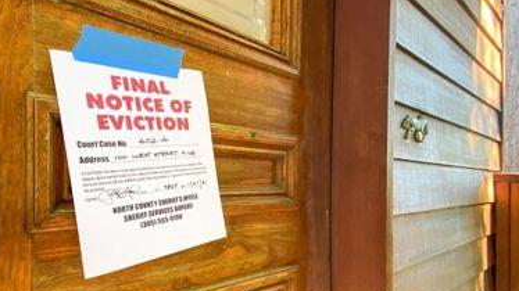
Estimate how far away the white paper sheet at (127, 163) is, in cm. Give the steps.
Edges: (57, 49), (93, 278)
Real size ≈ 32.0 cm
Size in pixels = √((93 − 57)² + (278 − 49)²) = 232 px
Focal length ≈ 330 px
Distance = focal length × real size / size in pixels = 330 × 32.0 / 232 = 45.5 cm
